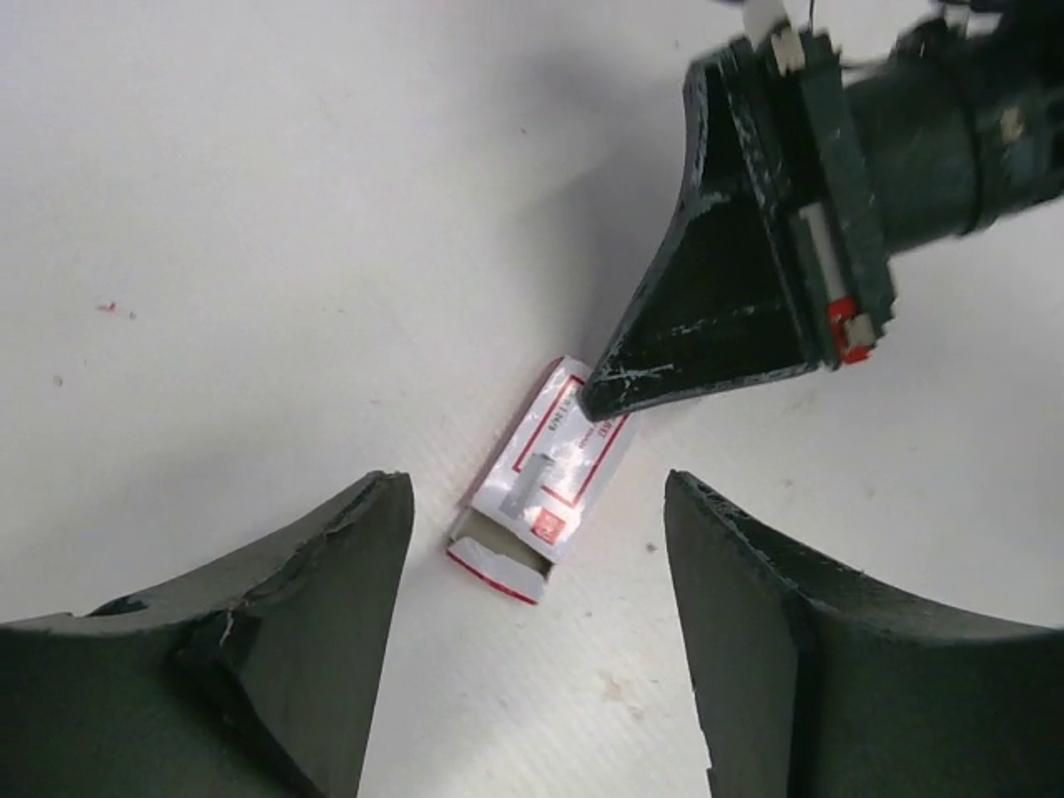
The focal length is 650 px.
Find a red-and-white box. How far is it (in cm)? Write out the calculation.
Position in the image: (522, 516)
Edges: (486, 580), (583, 413)
Span in pixels = √((583 − 486)² + (580 − 413)²) = 193 px
True span ≈ 7.0 cm
Depth = focal length × true span ÷ span in pixels = 650 × 7.0 ÷ 193 = 23.6 cm
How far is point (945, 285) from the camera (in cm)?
32.9
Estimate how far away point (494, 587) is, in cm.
23.1
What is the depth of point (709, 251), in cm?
20.7
